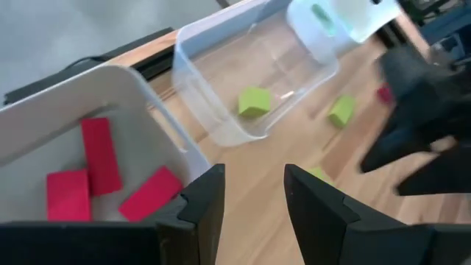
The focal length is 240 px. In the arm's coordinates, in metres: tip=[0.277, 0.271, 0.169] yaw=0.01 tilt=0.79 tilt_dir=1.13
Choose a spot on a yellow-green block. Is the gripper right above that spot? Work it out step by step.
Yellow-green block: pixel (341, 113)
Going straight down, the gripper lands at: (182, 201)
Gap right in the picture ≈ 0.249 m
Gap up in the picture ≈ 0.146 m
Picture right, in the arm's axes = (cos(yaw), sin(yaw)) = (cos(0.01), sin(0.01)) = (1.000, 0.010)
Picture up, in the arm's axes = (-sin(yaw), cos(yaw)) = (-0.010, 1.000)
Move = gap right × picture right + gap up × picture up = 0.249 × (1.000, 0.010) + 0.146 × (-0.010, 1.000) = (0.248, 0.148) m
New position = tip + move = (0.277, 0.271) + (0.248, 0.148) = (0.525, 0.419) m
Distance to move = √(0.248² + 0.148²) = 0.289 m
Lined up (within 0.02 m)? 0.289 ≥ 0.02, so no
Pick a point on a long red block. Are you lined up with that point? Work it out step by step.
Long red block: pixel (68, 182)
Going straight down, the gripper lands at: (182, 201)
Gap right in the picture ≈ -0.105 m
Gap up in the picture ≈ 0.011 m
Picture right, in the arm's axes = (cos(yaw), sin(yaw)) = (cos(0.01), sin(0.01)) = (1.000, 0.010)
Picture up, in the arm's axes = (-sin(yaw), cos(yaw)) = (-0.010, 1.000)
Move = gap right × picture right + gap up × picture up = -0.105 × (1.000, 0.010) + 0.011 × (-0.010, 1.000) = (-0.105, 0.010) m
New position = tip + move = (0.277, 0.271) + (-0.105, 0.010) = (0.172, 0.281) m
Distance to move = √((-0.105)² + 0.010²) = 0.105 m
Lined up (within 0.02 m)? 0.105 ≥ 0.02, so no
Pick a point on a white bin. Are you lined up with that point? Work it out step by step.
White bin: pixel (108, 92)
Going straight down, the gripper lands at: (182, 201)
Gap right in the picture ≈ -0.085 m
Gap up in the picture ≈ 0.095 m
Picture right, in the arm's axes = (cos(yaw), sin(yaw)) = (cos(0.01), sin(0.01)) = (1.000, 0.010)
Picture up, in the arm's axes = (-sin(yaw), cos(yaw)) = (-0.010, 1.000)
Move = gap right × picture right + gap up × picture up = -0.085 × (1.000, 0.010) + 0.095 × (-0.010, 1.000) = (-0.086, 0.094) m
New position = tip + move = (0.277, 0.271) + (-0.086, 0.094) = (0.191, 0.365) m
Distance to move = √((-0.086)² + 0.094²) = 0.127 m
Lined up (within 0.02 m)? 0.127 ≥ 0.02, so no
